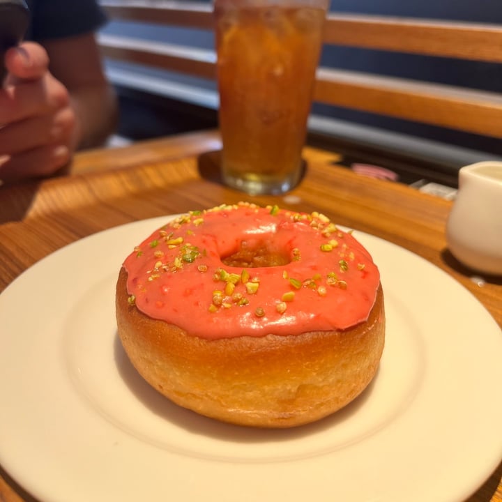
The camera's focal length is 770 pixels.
(1) the glazed donut how wide
(Unit: cm)
Solution: 9.0 cm.
(2) What depth would a depth sensor at the camera report for the glazed donut? (Unit: cm)
Solution: 24.9 cm.
